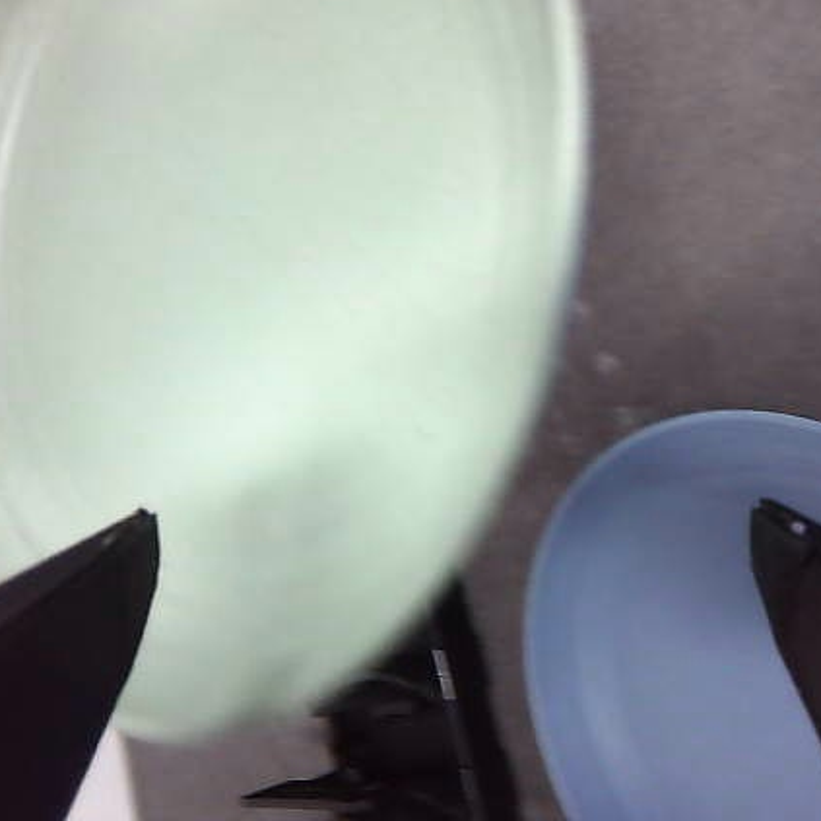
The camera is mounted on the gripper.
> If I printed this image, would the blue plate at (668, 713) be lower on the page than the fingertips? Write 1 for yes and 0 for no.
1
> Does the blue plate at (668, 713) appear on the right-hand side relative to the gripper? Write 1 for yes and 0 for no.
1
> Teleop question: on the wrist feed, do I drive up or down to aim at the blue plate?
down
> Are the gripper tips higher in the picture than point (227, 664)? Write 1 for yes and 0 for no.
1
